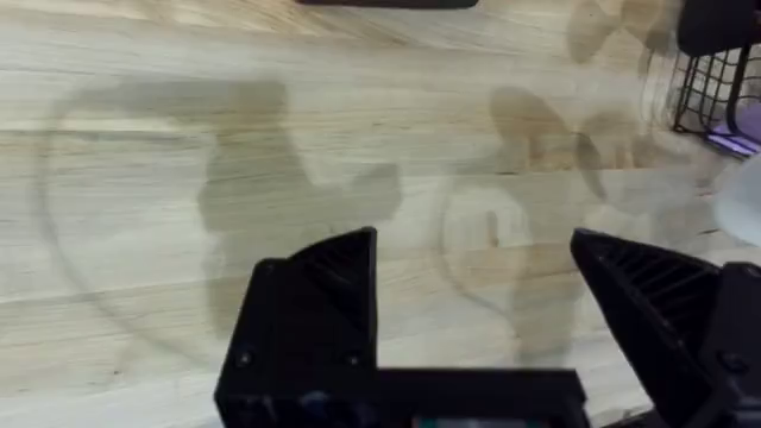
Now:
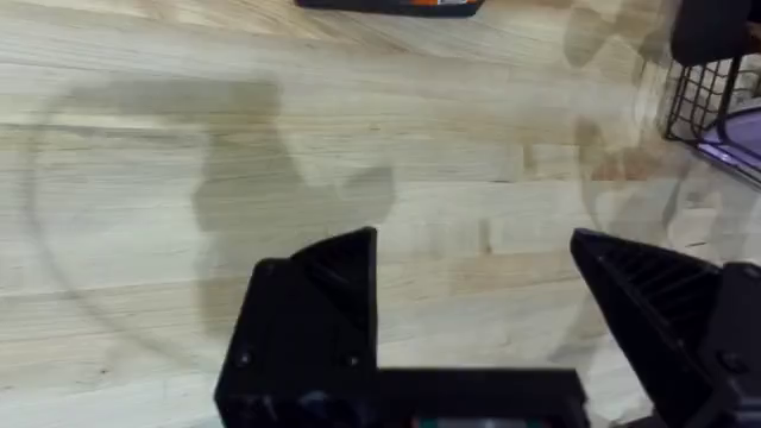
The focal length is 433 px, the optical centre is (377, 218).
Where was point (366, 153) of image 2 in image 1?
[370, 149]
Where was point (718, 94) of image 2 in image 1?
[728, 83]
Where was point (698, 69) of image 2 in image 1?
[706, 59]
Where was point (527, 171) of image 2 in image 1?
[533, 162]
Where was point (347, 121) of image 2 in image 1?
[351, 118]
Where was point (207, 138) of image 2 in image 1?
[211, 139]
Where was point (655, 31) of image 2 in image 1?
[661, 20]
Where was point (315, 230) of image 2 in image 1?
[321, 227]
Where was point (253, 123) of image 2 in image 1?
[257, 122]
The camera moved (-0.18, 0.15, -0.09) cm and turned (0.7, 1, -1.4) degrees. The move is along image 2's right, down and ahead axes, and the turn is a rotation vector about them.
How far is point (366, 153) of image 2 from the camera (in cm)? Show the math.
Match in image 1: (370, 149)
Lens distortion: small
Corrected for the turn = (370, 149) rotated by (-0.7, -1, 1.4) degrees = (364, 154)
Parallax in x = 364 - 366 = -2 px, too small to triangulate
Depth ≈ 45.5 cm
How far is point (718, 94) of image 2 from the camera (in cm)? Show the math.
Match in image 1: (728, 83)
Lens distortion: small
Corrected for the turn = (728, 83) rotated by (-0.7, -1, 1.4) degrees = (717, 99)
Parallax in y = 99 - 94 = 5 px, too small to triangulate
Depth ≈ 64.3 cm
